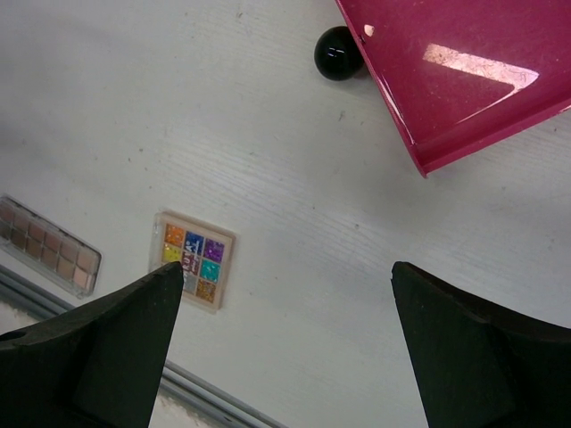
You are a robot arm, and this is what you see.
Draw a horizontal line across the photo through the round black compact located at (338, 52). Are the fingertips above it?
no
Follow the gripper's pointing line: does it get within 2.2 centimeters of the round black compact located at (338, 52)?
no
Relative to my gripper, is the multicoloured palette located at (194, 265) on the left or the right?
left
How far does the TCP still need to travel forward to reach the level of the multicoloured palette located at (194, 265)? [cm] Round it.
about 9 centimeters
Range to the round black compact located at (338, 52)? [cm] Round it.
about 20 centimeters
